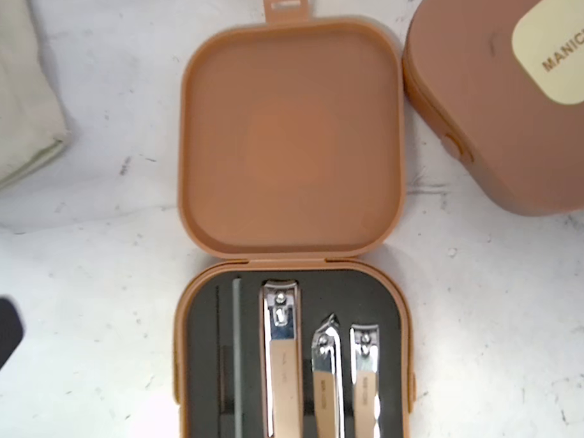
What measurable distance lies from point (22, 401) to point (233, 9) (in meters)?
0.224

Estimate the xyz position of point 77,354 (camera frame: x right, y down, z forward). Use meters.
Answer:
(-0.115, 0.068, 0.224)

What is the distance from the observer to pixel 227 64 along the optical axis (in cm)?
22.5

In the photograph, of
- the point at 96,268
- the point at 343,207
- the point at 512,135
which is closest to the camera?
the point at 512,135

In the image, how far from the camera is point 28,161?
0.762 ft

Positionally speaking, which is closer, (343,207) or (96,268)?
(343,207)

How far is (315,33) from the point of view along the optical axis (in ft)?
0.714

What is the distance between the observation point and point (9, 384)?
228 millimetres

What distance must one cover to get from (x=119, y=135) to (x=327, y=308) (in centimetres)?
13.8

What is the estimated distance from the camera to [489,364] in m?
0.195

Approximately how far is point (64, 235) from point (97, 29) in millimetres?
104

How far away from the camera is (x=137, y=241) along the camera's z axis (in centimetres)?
22.6

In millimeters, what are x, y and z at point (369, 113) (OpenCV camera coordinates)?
(36, -45, 208)

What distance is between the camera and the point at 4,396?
0.746 feet

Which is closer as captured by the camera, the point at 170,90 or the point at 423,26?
the point at 423,26

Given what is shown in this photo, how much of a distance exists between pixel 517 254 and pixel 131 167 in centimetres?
19.5

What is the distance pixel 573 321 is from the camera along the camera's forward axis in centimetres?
19.2

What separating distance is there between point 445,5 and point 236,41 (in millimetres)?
99

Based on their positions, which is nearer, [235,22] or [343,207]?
[343,207]

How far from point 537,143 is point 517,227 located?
0.040 m

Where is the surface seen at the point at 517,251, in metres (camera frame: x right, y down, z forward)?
(0.104, 0.015, 0.199)

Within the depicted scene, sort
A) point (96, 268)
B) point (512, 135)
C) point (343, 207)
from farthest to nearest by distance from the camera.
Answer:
point (96, 268)
point (343, 207)
point (512, 135)

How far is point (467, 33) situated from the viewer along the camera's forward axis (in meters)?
0.184
